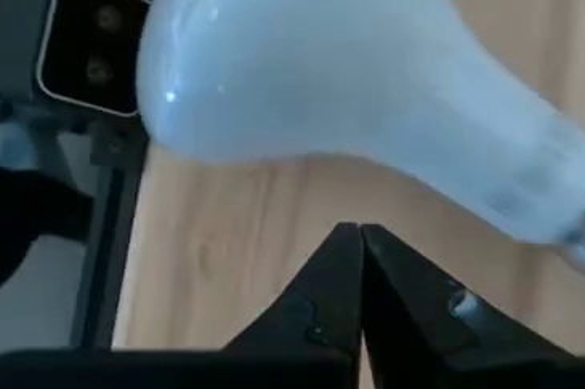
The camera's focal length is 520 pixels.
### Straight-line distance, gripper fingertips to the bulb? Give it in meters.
0.031 m

